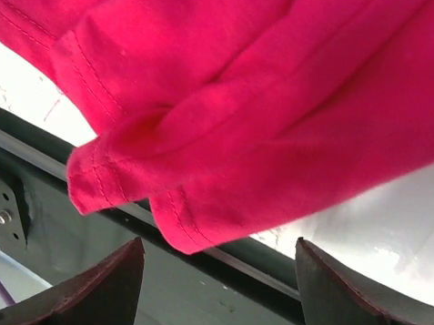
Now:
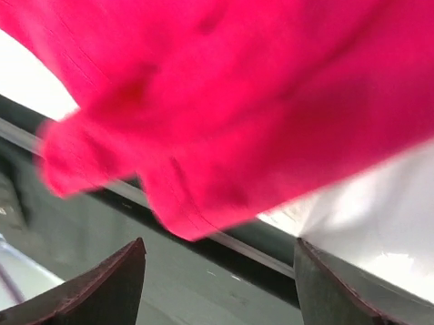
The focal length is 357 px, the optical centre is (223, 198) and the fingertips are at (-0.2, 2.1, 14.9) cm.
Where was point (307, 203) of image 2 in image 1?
[293, 224]
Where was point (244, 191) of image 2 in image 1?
[240, 213]
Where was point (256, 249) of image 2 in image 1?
[244, 263]
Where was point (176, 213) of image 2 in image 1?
[177, 230]
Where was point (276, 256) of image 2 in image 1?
[262, 269]
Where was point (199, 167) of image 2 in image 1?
[202, 192]
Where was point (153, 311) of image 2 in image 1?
[143, 317]
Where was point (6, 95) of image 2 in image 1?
[14, 112]
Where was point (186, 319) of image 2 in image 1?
out of view
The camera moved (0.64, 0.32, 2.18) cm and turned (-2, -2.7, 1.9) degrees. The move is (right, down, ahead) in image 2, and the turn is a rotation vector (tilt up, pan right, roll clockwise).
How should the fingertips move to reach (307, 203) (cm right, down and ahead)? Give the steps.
In image 1: (293, 224)
Lens distortion: small
With the camera's turn undone = (293, 224) rotated by (2, 2.7, -1.9) degrees = (311, 209)
Disparity in y = 209 - 203 = 6 px, too small to triangulate
Estimated depth: about 13.4 cm
Right of the camera = (x - centre x) * depth / focal length = (307 - 223) * 13.4 / 357 = 3.2 cm
Down from the camera = (y - centre y) * depth / focal length = (203 - 198) * 13.4 / 357 = 0.2 cm
Offset = (right, down, depth) - fingertips = (3.2, 0.2, 13.4) - (-0.2, 2.1, 14.9) = (3.4, -1.9, -1.5) cm
Between the fingers? no
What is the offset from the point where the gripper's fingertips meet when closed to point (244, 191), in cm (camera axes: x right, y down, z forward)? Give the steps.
In image 1: (240, 213)
Lens distortion: small, but the shift is too small to rely on once the turn is undone
Estimated depth: about 12.9 cm
Right of the camera = (x - centre x) * depth / focal length = (244 - 223) * 12.9 / 357 = 0.8 cm
Down from the camera = (y - centre y) * depth / focal length = (191 - 198) * 12.9 / 357 = -0.3 cm
Offset = (right, down, depth) - fingertips = (0.8, -0.3, 12.9) - (-0.2, 2.1, 14.9) = (1.0, -2.4, -2.0) cm
Between the fingers? no
